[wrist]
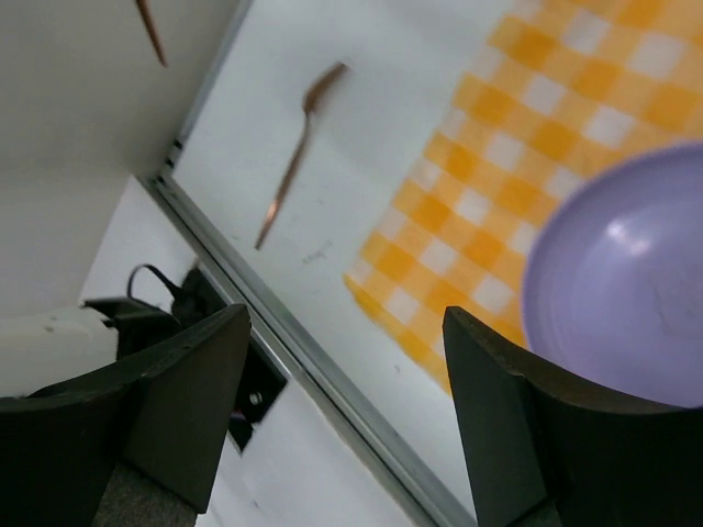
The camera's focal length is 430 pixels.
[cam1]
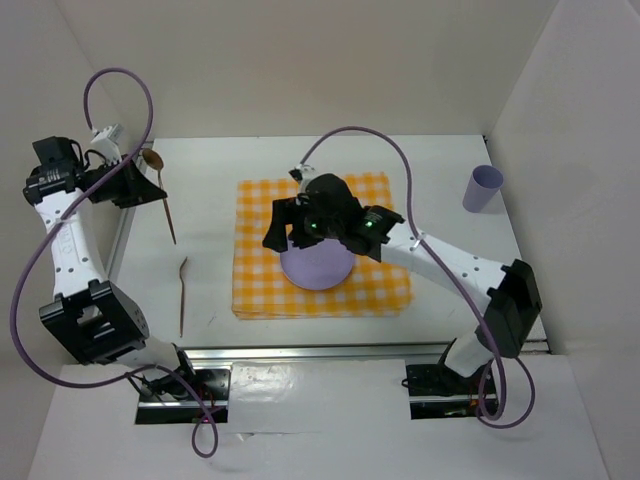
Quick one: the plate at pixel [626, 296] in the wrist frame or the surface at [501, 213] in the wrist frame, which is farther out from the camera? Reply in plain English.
The surface at [501, 213] in the wrist frame, it's more distant.
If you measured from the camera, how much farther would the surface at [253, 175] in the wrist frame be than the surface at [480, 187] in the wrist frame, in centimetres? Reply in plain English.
Close to 15.8cm.
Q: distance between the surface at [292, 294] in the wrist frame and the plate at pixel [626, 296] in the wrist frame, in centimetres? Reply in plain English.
My estimate is 30.5cm.
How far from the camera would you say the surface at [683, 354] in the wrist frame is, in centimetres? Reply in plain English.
Looks like 27.1cm.
